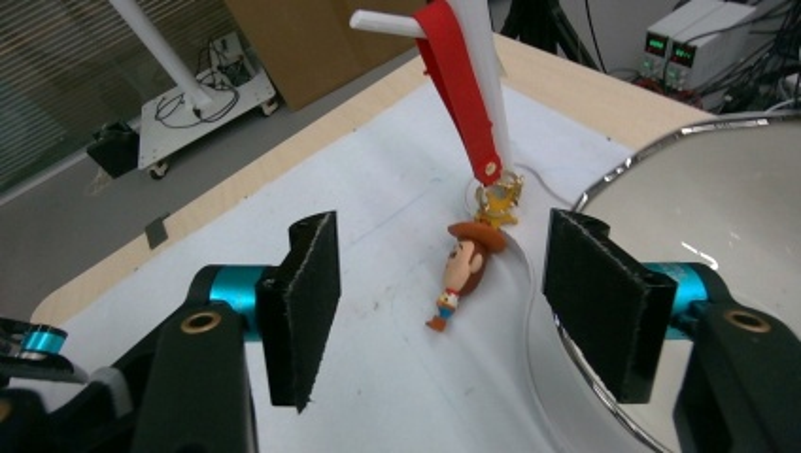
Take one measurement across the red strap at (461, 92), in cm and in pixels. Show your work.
Actual size: about 2.1 cm
Endpoints: (442, 99), (479, 86)
Size in pixels = sqrt((479 - 442)^2 + (99 - 86)^2) = 39 px
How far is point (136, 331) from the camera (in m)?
0.337
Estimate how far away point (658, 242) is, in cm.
18.5
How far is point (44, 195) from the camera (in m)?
1.992
